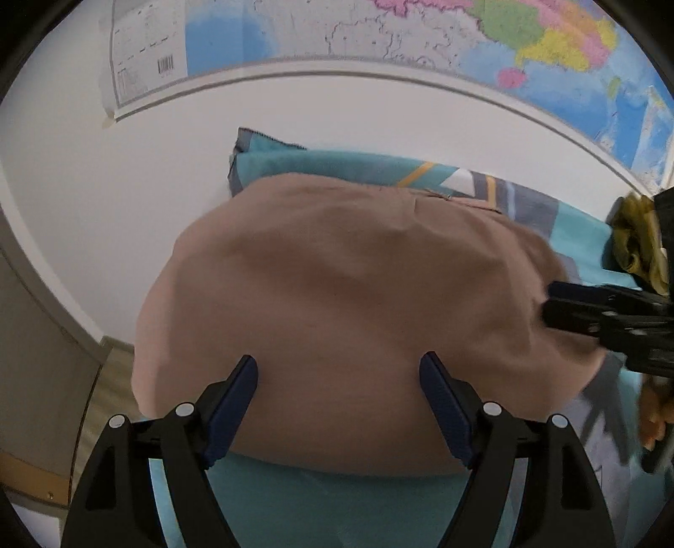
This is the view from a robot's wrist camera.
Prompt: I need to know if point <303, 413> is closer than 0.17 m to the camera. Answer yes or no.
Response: Yes.

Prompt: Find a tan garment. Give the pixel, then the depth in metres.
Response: <337, 295>, 0.138 m

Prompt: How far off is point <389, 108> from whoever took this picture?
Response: 0.220 m.

